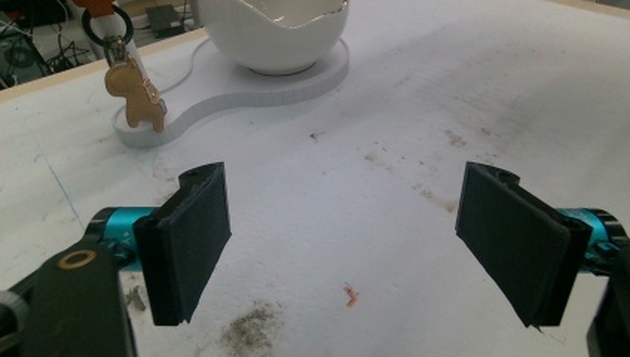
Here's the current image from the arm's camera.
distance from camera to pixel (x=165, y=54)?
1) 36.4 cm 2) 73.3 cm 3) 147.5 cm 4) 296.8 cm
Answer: 1
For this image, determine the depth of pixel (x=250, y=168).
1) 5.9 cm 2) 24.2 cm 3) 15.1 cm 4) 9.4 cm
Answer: 2
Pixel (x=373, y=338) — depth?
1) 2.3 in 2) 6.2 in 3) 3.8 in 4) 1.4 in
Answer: 2
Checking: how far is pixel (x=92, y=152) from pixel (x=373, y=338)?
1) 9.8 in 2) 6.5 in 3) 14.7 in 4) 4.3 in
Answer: 1
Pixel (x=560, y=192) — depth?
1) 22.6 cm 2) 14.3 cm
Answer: 1
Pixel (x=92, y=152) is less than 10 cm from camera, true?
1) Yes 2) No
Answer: 2
